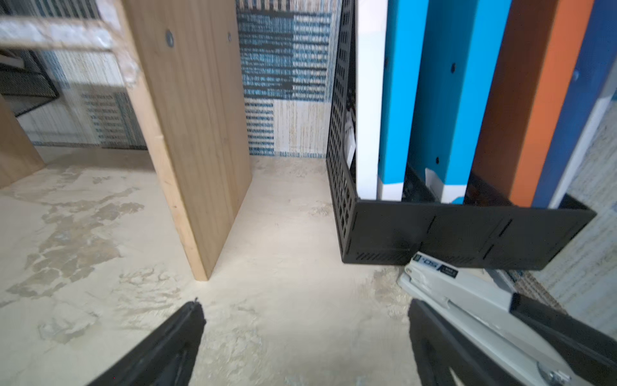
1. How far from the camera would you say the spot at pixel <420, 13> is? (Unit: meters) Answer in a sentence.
The camera is 0.15 meters from the spot at pixel <420, 13>.
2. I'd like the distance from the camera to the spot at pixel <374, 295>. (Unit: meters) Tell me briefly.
0.24 meters, roughly.
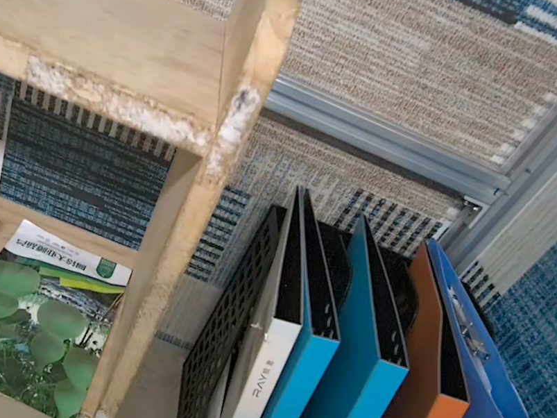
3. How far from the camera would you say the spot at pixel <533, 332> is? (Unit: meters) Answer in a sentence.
The camera is 0.53 meters from the spot at pixel <533, 332>.
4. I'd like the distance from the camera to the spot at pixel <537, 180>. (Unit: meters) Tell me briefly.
0.61 meters, roughly.
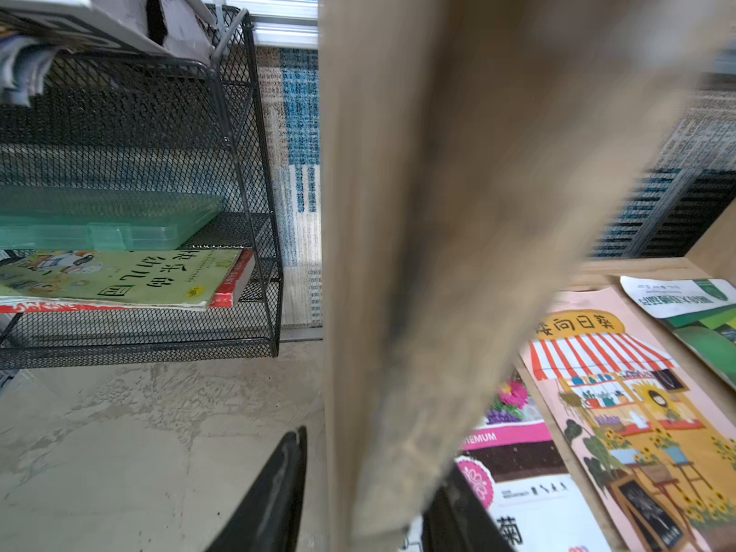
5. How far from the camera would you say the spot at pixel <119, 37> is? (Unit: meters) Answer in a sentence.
The camera is 0.13 meters from the spot at pixel <119, 37>.
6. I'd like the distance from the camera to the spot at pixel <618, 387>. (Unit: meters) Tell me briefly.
0.21 meters, roughly.
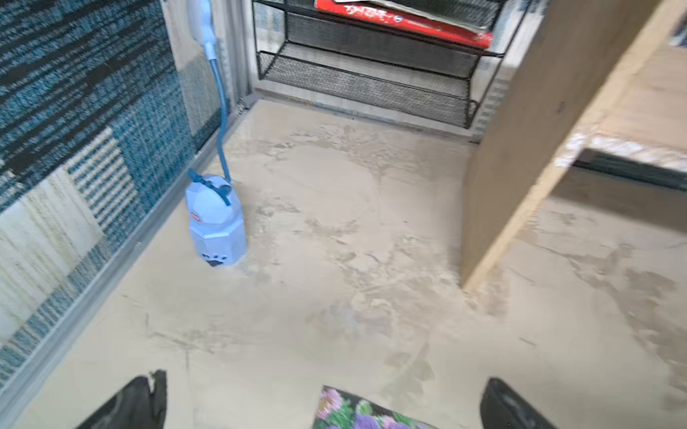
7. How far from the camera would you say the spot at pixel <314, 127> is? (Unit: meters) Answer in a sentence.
The camera is 0.57 meters from the spot at pixel <314, 127>.
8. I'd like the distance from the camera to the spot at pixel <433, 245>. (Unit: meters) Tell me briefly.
0.43 meters, roughly.
